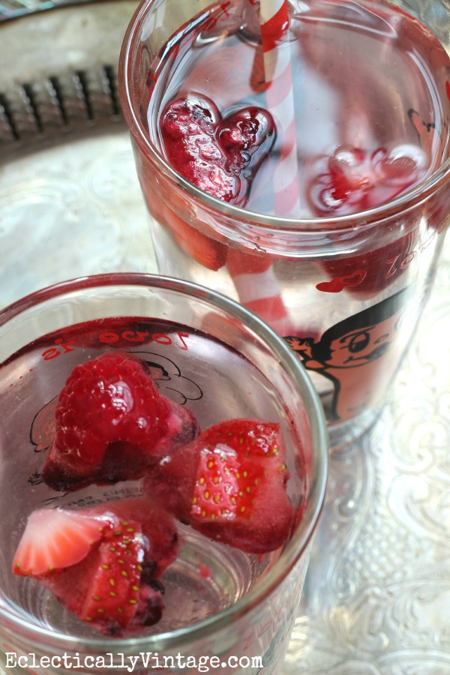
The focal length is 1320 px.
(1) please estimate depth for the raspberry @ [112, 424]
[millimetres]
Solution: 288 millimetres
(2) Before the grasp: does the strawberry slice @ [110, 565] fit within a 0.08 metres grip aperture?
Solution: yes
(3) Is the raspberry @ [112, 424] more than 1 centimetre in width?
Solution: yes
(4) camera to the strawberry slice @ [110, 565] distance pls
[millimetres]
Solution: 281 millimetres
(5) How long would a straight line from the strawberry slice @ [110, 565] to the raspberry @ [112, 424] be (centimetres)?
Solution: 3.0 centimetres
